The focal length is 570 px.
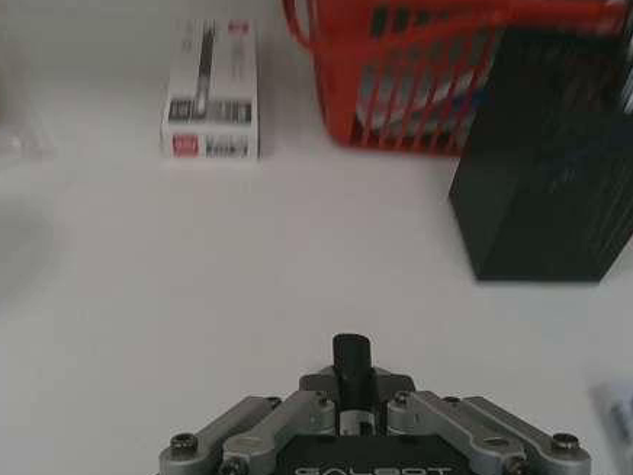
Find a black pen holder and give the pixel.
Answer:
(581, 179)

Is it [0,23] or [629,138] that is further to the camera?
[0,23]

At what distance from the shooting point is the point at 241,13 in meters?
0.468

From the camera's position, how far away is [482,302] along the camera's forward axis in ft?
0.922

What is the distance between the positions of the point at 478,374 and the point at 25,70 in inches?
13.16

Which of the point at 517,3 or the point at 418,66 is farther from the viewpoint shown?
the point at 418,66

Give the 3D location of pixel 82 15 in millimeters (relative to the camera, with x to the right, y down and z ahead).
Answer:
(-175, -166, 431)

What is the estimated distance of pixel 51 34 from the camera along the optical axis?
0.408m

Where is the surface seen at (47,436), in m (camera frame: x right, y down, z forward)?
(-0.103, 0.076, 0.216)

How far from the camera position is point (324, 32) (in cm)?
30.9

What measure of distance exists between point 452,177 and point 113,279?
0.660 feet

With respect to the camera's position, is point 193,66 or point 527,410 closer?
point 527,410

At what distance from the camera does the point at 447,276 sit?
0.290 m

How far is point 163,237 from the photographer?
289mm

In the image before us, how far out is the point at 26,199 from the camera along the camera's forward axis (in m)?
0.297

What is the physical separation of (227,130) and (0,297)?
14.8cm

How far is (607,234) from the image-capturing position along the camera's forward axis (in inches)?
10.87

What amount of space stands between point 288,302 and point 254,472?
0.151m

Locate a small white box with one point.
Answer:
(211, 92)
